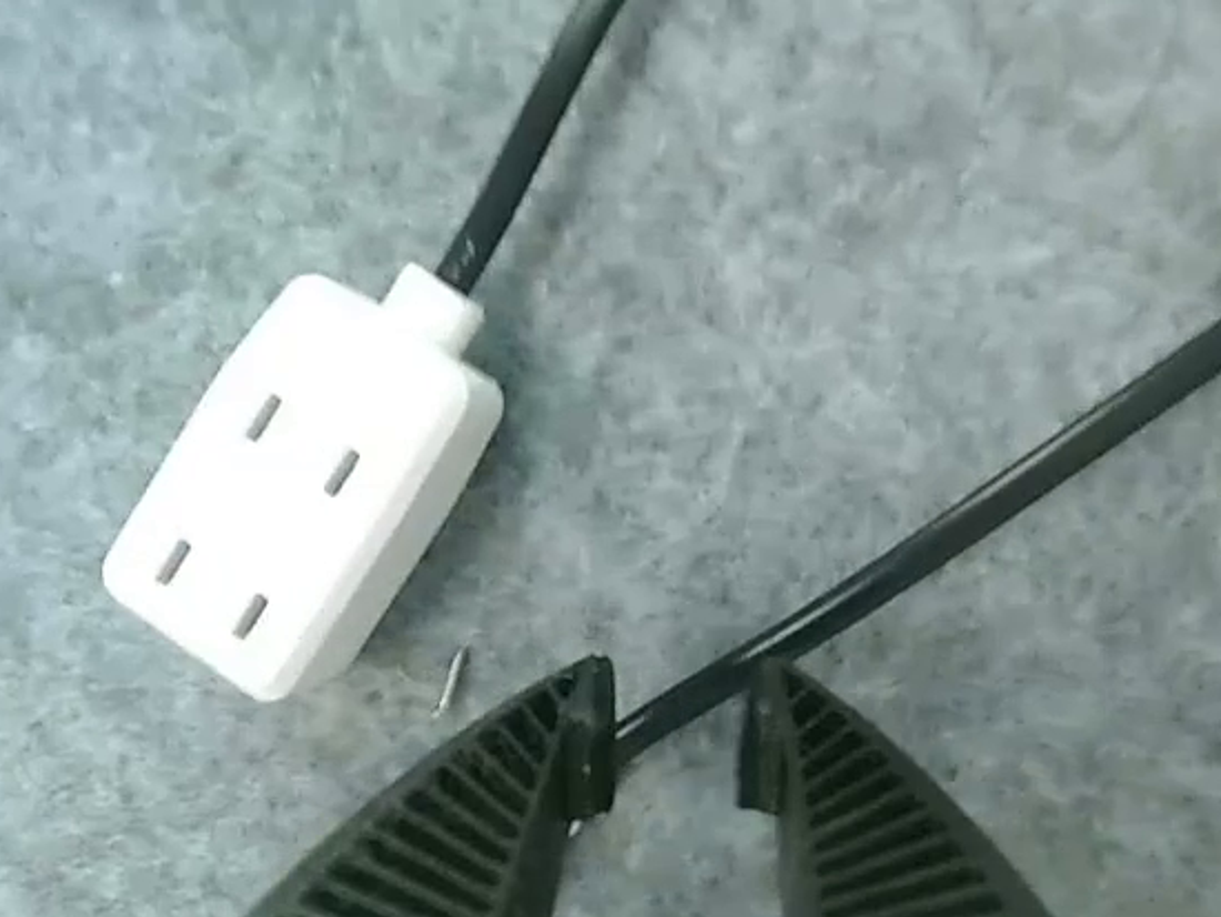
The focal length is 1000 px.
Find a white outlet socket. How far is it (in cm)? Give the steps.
Location: (303, 511)
Edge pixels: (196, 655), (437, 283)
Size in the image = sqrt((437 - 196)**2 + (655 - 283)**2) = 443 px
Actual size ~ 5.6 cm
Distance from the camera = focal length * actual size / size in the image = 1000 * 5.6 / 443 = 12.6 cm
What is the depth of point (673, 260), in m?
0.136
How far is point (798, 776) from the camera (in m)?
0.106
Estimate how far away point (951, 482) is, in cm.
13.1
